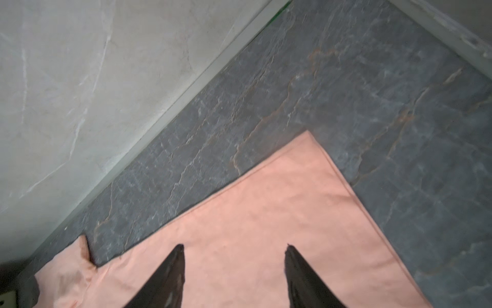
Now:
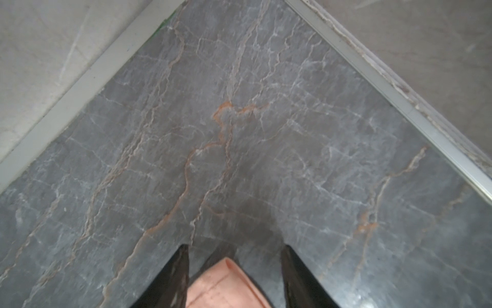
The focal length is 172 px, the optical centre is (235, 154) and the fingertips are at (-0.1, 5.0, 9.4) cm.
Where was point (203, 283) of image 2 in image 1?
[293, 143]
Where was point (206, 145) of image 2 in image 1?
[302, 73]
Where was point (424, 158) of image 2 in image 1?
[460, 75]
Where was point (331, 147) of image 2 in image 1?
[386, 71]
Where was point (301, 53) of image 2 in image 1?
[373, 15]
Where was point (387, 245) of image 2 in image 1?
[419, 130]
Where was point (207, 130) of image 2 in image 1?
[303, 65]
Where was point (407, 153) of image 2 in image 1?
[445, 72]
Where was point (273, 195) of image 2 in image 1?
[341, 100]
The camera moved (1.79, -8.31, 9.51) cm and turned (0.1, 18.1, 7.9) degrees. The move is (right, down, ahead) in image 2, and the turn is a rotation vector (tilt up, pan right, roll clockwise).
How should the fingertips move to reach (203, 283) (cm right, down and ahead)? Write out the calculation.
In image 1: (293, 143)
Lens distortion: small
With the camera's turn undone = (293, 143) rotated by (-0.1, -18.1, -7.9) degrees = (235, 140)
Disparity in y = 140 - 283 = -143 px
Pixels from centre = 140 - 154 = -14 px
Depth = (focal length * move down - pixels from centre * move ahead) / disparity = (172 * (-8.31) - (-14) * 9.51) / (-143) = (-1429.32 - (-133.14)) / (-143) = -1296.18 / (-143) = 9.1 cm
Right of the camera ~ -1.6 cm
Down from the camera ~ 6.4 cm
Offset = (right, down, depth) - fingertips = (-1.6, 6.4, 9.1) - (-0.1, 5.0, 9.4) = (-1.5, 1.4, -0.3) cm
Between the fingers? maybe
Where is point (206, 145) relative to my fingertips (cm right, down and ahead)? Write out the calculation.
In image 1: (302, 73)
Lens distortion: small, but non-square pixels can throw off triangulation
Estimated depth ~ 10.6 cm
Right of the camera = (x - centre x) * depth / focal length = (206 - 235) * 10.6 / 172 = -1.8 cm
Down from the camera = (y - centre y) * depth / focal length = (145 - 154) * 10.6 / 172 = -0.6 cm
Offset = (right, down, depth) - fingertips = (-1.8, -0.6, 10.6) - (-0.1, 5.0, 9.4) = (-1.7, -5.6, 1.2) cm
Between the fingers? no
